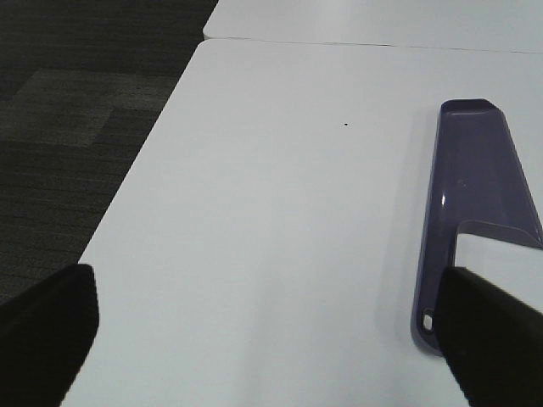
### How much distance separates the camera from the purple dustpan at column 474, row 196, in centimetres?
Depth: 45.0 cm.

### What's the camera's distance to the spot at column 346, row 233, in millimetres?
Looks like 431 mm.

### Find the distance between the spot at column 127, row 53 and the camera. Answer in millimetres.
2159 mm or so.

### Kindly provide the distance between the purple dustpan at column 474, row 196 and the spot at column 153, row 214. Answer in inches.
Just about 13.7 in.

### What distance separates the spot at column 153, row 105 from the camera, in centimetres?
Roughly 186.7 cm.

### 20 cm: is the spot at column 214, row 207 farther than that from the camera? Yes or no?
Yes

